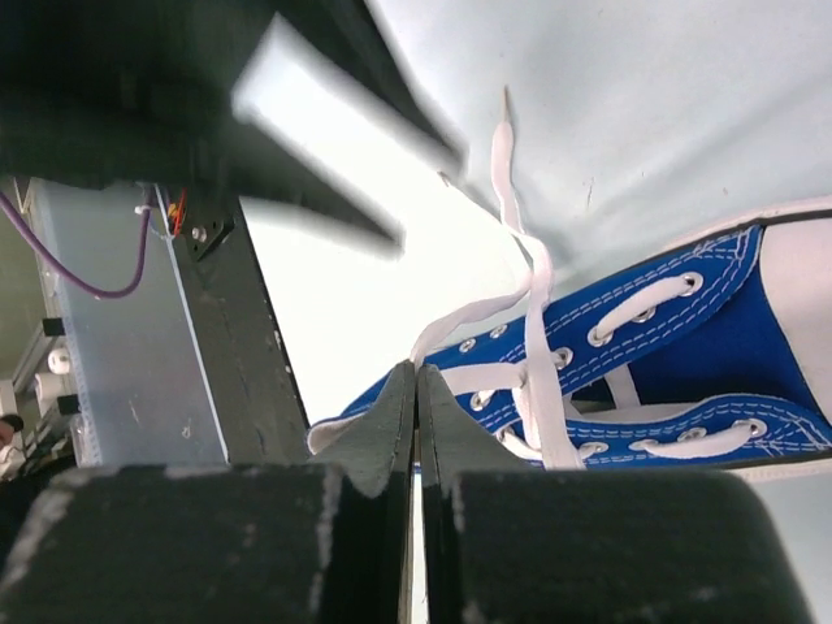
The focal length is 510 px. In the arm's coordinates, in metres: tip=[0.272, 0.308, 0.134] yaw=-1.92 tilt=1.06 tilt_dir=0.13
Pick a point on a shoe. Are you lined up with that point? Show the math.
Shoe: pixel (685, 360)
Spot straight below the gripper: (513, 358)
Gap right in the image ≈ 0.055 m
Gap up in the image ≈ 0.001 m
Image right, in the arm's axes = (cos(yaw), sin(yaw)) = (cos(-1.92), sin(-1.92)) = (-0.342, -0.940)
Image up, in the arm's axes = (-sin(yaw), cos(yaw)) = (0.940, -0.342)
Move = gap right × image right + gap up × image up = 0.055 × (-0.342, -0.940) + 0.001 × (0.940, -0.342) = (-0.018, -0.052) m
Goal = tip + move = (0.272, 0.308) + (-0.018, -0.052) = (0.254, 0.256) m
Length of the move = √((-0.018)² + (-0.052)²) = 0.055 m
Lined up (within 0.02 m)? 0.055 ≥ 0.02, so no
